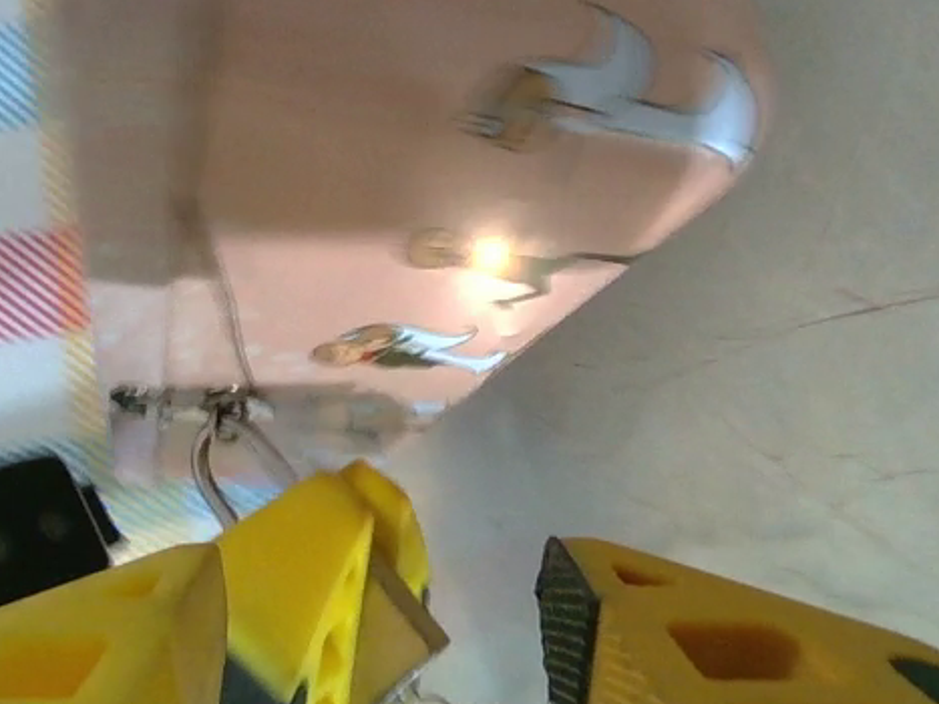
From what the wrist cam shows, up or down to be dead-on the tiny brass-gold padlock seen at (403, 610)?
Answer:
down
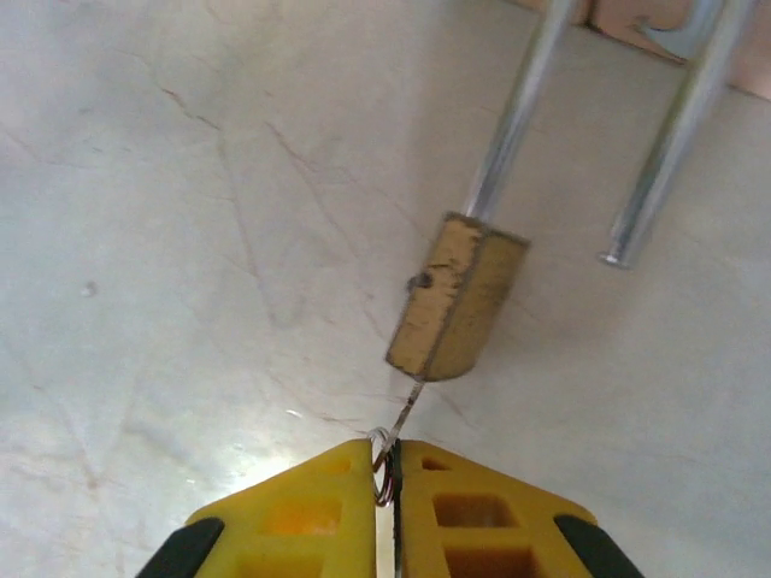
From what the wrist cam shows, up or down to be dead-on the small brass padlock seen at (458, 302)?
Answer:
up
